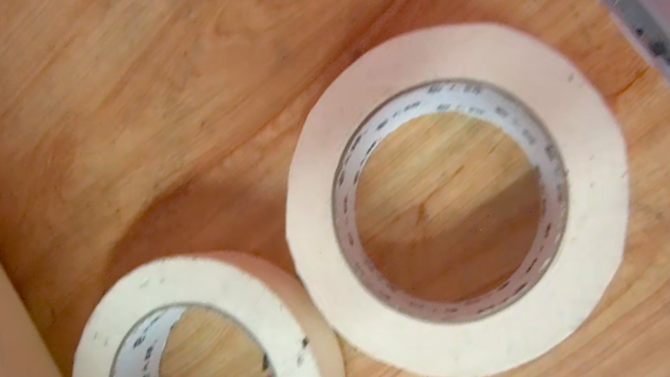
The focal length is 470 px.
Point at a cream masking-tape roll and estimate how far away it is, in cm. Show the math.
Location: (482, 70)
Edge pixels: (287, 201), (628, 201)
Span in the image = 628 - 287 = 341 px
Physical span ~ 11.9 cm
Depth = focal length * physical span / span in the image = 470 * 11.9 / 341 = 16.4 cm
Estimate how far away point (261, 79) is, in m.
0.22
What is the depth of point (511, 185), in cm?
19.4
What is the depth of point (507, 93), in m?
0.16
